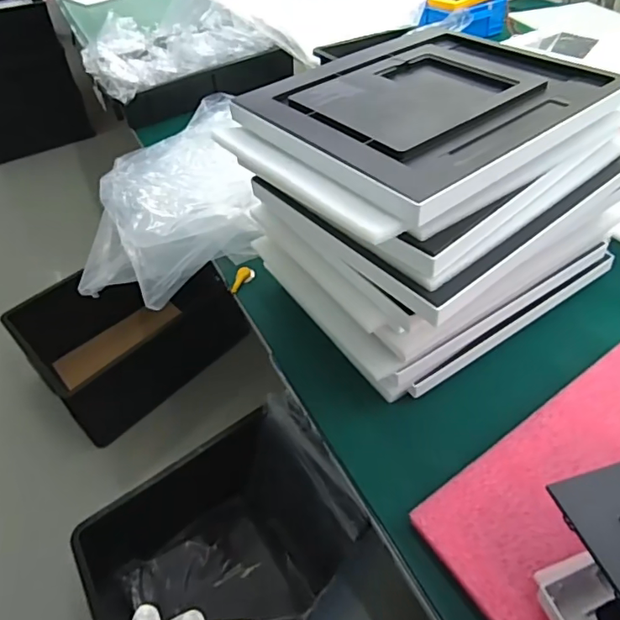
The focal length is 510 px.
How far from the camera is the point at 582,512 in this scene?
0.321 meters

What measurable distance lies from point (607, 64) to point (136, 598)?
1273mm

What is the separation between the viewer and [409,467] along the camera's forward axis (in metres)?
0.483

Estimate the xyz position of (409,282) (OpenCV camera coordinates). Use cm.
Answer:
(7.5, -2.3, 38.6)

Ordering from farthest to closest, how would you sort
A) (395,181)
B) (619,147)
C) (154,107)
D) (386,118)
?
(154,107), (619,147), (386,118), (395,181)

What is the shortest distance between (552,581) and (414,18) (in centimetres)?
110.1

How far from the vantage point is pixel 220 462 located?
144.7 centimetres

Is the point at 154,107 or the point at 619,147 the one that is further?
the point at 154,107

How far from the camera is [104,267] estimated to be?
820mm

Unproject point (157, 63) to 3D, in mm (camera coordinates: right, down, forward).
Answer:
(-322, -524, 1024)

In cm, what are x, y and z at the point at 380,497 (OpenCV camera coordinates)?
(6.1, 15.5, 46.2)

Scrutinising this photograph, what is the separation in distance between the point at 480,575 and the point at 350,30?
104.0 cm

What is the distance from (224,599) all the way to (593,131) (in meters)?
1.063

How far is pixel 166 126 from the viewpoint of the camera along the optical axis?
1.074 meters

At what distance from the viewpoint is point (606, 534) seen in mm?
314

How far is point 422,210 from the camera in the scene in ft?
1.129

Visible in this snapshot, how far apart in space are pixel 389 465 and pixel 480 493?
8.1 centimetres

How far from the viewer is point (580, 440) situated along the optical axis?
0.464 metres

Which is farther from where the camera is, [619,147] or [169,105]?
[169,105]

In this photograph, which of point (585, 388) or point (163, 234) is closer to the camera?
point (585, 388)

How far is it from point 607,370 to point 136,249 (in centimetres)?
60.2

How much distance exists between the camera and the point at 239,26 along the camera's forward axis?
3.604 ft

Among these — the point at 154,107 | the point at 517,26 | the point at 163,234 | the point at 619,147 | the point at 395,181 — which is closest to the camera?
the point at 395,181
